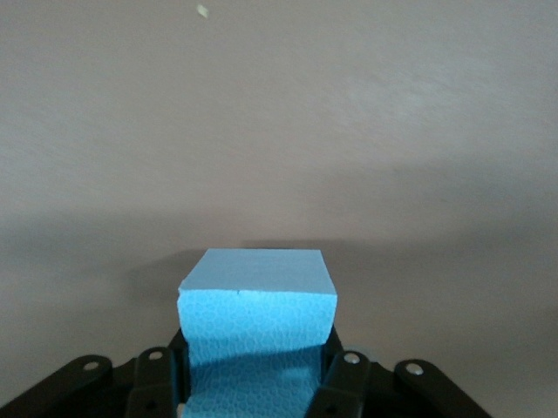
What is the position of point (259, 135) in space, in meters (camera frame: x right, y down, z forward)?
(-0.013, -0.045, 0.197)

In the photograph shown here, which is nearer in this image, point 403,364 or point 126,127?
point 403,364

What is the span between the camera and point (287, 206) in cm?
20.3

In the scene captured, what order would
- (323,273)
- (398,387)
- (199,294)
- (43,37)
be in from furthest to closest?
(43,37), (323,273), (199,294), (398,387)

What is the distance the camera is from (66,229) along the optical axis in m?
0.197

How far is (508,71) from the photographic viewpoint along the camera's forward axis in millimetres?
204

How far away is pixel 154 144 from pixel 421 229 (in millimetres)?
168

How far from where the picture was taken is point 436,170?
207 mm

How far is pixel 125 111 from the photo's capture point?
0.622ft

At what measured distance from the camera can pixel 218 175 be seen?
198mm

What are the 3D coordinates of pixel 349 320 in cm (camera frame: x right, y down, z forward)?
(4.3, 6.8, 21.4)

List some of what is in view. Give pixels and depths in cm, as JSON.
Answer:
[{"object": "blue block", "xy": [259, 314], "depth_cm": 13.1}]

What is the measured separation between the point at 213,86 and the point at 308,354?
150 millimetres

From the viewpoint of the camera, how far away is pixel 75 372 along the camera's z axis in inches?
4.18

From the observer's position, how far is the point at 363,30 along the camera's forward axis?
7.65 inches

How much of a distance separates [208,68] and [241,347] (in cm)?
14.9

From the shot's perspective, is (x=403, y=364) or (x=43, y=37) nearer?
(x=403, y=364)
